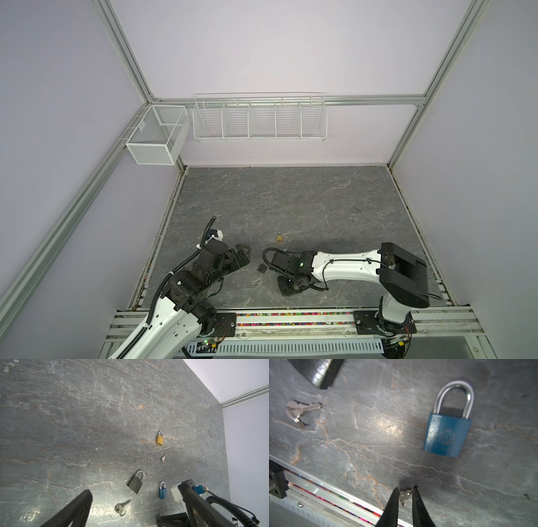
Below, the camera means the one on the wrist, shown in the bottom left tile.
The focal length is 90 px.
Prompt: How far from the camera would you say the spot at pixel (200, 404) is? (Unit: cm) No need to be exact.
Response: Maybe 52 centimeters.

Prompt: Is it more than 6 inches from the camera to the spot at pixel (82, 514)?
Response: nope

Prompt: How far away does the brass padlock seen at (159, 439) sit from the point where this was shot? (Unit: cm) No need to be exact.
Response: The brass padlock seen at (159, 439) sits about 30 centimeters away.

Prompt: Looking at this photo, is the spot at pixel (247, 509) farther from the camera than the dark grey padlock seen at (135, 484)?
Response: yep

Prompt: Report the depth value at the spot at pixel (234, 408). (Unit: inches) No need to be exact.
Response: Close to 26 inches.

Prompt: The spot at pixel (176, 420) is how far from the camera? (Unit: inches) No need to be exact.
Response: The depth is 15 inches.

